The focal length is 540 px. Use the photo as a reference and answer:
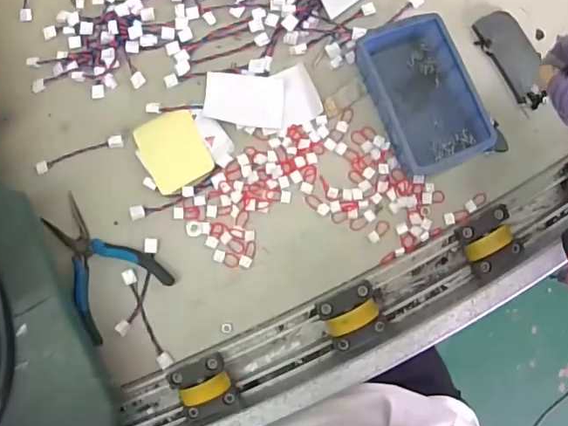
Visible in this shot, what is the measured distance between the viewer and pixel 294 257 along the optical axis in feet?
1.72

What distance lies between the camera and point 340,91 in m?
0.53

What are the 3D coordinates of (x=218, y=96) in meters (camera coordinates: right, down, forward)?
(-0.066, -0.117, 0.530)

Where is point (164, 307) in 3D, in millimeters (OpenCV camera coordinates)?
(-119, 96, 524)

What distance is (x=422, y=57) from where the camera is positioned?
1.729 feet

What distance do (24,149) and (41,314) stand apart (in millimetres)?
195

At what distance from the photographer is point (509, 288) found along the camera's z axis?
44.2 cm

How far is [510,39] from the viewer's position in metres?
0.54

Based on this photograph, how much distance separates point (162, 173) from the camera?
1.725 feet

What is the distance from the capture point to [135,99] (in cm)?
53.3

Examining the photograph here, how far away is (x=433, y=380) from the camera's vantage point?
54.1cm

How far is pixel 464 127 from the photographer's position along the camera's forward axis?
20.71 inches

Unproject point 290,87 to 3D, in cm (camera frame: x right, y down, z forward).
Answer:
(0.8, -12.5, 52.7)
